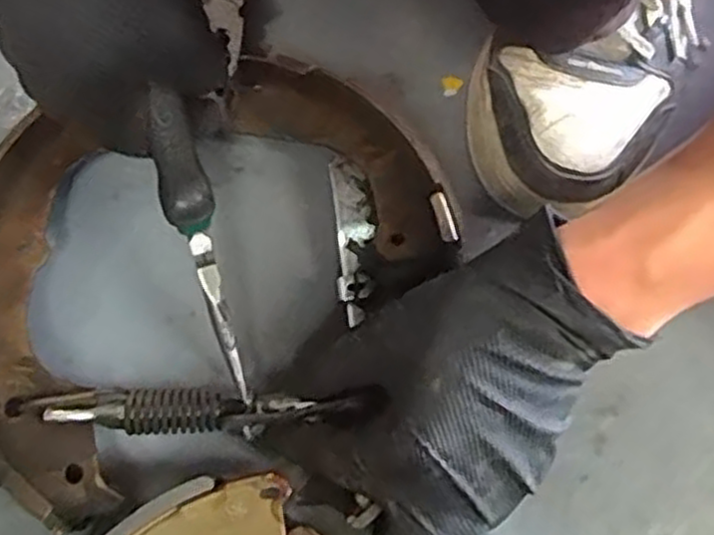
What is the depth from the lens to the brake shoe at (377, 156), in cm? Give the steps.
Edge pixels: (248, 55), (423, 281)
True size across the line of sight ≈ 15.5 cm
Size in the image = √((423 − 248)² + (281 − 55)²) = 286 px
Focal length ≈ 750 px
Depth = focal length × true size ÷ size in the image = 750 × 15.5 ÷ 286 = 40.6 cm
